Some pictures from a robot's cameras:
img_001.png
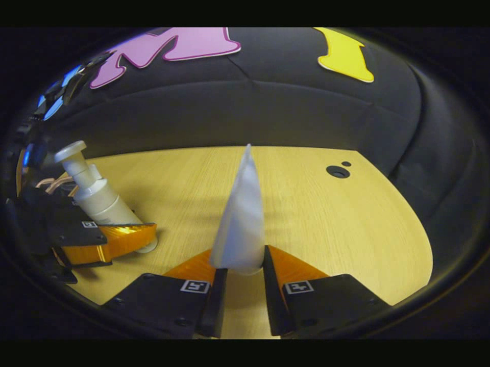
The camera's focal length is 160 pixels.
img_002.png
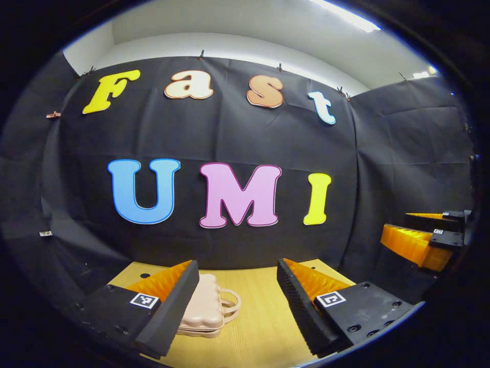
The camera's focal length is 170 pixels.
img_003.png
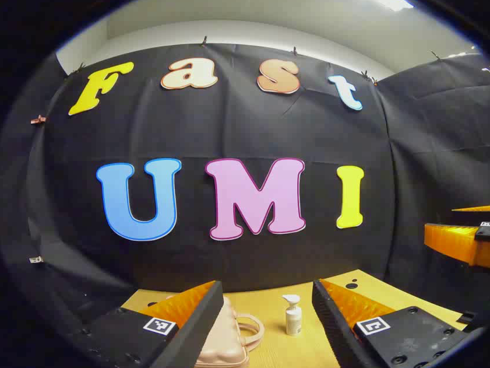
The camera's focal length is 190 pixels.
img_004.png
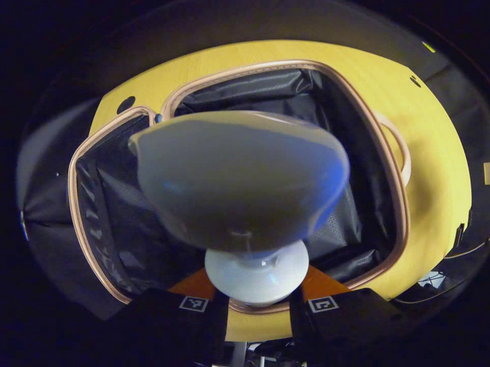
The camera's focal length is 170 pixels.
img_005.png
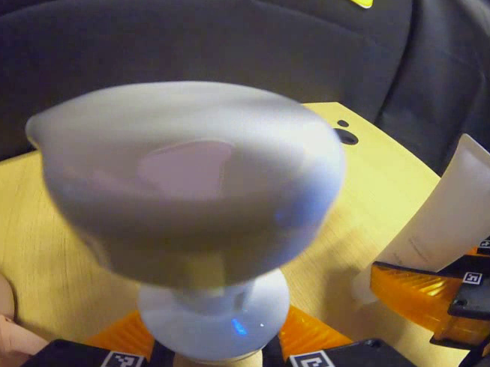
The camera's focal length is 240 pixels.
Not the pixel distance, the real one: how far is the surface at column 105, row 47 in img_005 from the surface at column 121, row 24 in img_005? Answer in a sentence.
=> The direct distance between the surface at column 105, row 47 in img_005 and the surface at column 121, row 24 in img_005 works out to 0.043 m.
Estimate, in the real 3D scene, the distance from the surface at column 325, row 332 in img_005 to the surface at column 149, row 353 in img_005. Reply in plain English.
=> Straight-line distance, the surface at column 325, row 332 in img_005 to the surface at column 149, row 353 in img_005: 0.077 m.
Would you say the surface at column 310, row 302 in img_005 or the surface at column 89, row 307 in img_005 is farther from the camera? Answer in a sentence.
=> Checking the surface at column 310, row 302 in img_005 against the surface at column 89, row 307 in img_005, the farther from the camera turns out to be the surface at column 310, row 302 in img_005.
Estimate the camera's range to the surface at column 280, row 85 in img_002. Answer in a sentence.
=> The distance from the camera to the surface at column 280, row 85 in img_002 is 0.682 m.
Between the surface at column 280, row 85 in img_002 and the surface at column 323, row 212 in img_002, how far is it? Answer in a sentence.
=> A string stretched from the surface at column 323, row 212 in img_002 to the surface at column 280, row 85 in img_002 would measure 0.750 m.
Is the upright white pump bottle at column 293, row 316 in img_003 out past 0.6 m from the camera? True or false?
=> false
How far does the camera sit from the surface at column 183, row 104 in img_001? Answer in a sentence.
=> From the lens, the surface at column 183, row 104 in img_001 is about 0.305 m away.
